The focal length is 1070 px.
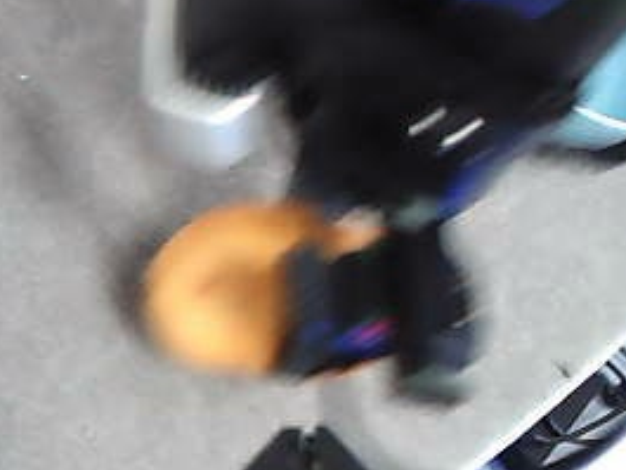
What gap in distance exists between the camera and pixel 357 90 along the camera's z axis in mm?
281

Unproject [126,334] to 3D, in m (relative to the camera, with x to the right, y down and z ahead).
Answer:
(-0.070, 0.037, 0.401)

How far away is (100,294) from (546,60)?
203mm

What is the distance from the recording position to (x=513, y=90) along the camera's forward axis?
280mm

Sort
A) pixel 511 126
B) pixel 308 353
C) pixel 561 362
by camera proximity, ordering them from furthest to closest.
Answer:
pixel 561 362, pixel 308 353, pixel 511 126

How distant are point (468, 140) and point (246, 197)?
170mm

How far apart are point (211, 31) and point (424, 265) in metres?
0.101

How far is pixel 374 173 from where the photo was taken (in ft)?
0.985

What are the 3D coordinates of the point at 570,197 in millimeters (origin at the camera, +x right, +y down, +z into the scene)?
(125, -18, 521)

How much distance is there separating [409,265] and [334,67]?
0.077 meters

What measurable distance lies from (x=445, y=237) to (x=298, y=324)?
60 millimetres

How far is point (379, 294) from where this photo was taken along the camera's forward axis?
335mm

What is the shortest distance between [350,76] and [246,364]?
0.476 feet

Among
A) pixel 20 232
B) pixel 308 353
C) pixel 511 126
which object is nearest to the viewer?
pixel 511 126

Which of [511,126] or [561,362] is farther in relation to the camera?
[561,362]

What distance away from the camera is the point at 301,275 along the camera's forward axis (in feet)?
1.172

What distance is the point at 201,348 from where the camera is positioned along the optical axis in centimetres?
37.9

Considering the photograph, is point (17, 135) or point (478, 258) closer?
point (17, 135)

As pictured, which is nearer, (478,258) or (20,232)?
(20,232)

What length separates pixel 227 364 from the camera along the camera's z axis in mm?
388

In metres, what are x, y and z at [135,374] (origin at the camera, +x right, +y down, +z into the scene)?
(-0.066, 0.052, 0.395)

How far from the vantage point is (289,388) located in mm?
417

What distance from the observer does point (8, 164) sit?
1.352ft
